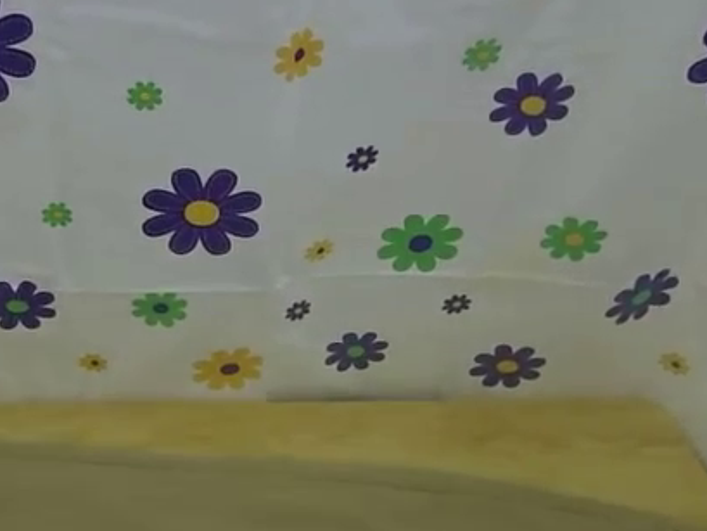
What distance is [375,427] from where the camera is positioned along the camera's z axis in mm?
925

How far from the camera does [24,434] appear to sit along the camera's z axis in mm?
820

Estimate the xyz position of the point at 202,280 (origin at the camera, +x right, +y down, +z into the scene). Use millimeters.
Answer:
(-134, 15, 783)

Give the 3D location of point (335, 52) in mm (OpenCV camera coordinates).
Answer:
(-15, -174, 671)

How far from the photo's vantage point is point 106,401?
87.9 cm

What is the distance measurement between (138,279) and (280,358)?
185 mm

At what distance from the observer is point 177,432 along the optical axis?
866mm

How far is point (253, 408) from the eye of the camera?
35.84 inches

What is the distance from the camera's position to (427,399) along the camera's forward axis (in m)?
0.956

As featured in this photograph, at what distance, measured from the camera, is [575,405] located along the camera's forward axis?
3.207ft

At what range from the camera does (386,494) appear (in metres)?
0.834

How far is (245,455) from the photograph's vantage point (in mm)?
852

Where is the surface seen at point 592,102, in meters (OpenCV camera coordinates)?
(0.182, -0.141, 0.755)
